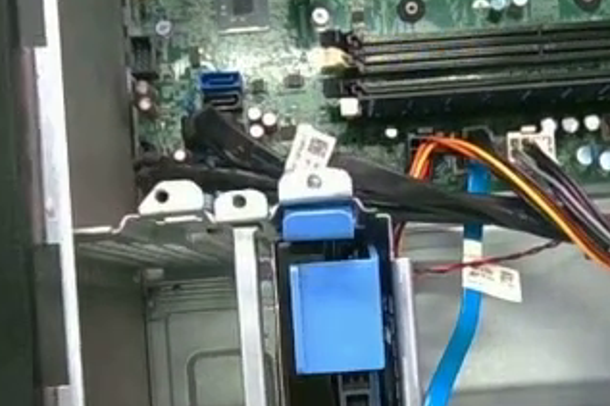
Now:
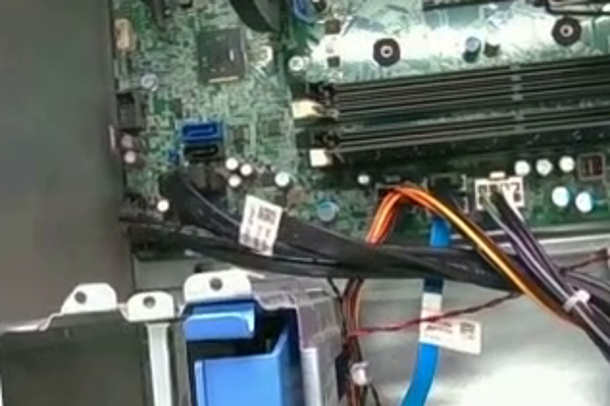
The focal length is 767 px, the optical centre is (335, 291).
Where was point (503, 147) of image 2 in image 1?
[529, 104]
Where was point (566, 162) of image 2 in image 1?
[591, 120]
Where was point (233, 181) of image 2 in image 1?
[255, 132]
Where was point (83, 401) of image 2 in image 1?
[104, 350]
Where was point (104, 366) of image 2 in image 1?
[119, 319]
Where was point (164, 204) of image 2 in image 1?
[182, 153]
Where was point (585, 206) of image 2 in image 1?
[609, 166]
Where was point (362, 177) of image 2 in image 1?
[389, 131]
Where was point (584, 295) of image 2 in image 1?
out of view
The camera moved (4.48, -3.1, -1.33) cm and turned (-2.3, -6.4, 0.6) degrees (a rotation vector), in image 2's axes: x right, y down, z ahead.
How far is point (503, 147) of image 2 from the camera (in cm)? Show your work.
Match in image 1: (529, 104)
Lens distortion: small
Corrected for the turn = (529, 104) rotated by (2.3, 6.4, -0.6) degrees = (624, 61)
Shift in x = 624 − 503 = 121 px
Pixels from centre = 624 − 335 = 289 px
Depth = (focal length × move right − pixels from centre × move ahead) / shift = (767 × 4.48 − 289 × (-1.33)) / 121 = (3436.16 − (-384.37)) / 121 = 3820.53 / 121 = 31.6 cm
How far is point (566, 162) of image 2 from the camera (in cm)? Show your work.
Match in image 1: (591, 120)
Lens distortion: small
Corrected for the turn = (591, 120) rotated by (2.3, 6.4, -0.6) degrees = (691, 75)
Shift in x = 691 − 566 = 125 px
Pixels from centre = 691 − 335 = 356 px
Depth = (focal length × move right − pixels from centre × move ahead) / shift = (767 × 4.48 − 356 × (-1.33)) / 125 = (3436.16 − (-473.48)) / 125 = 3909.64 / 125 = 31.3 cm
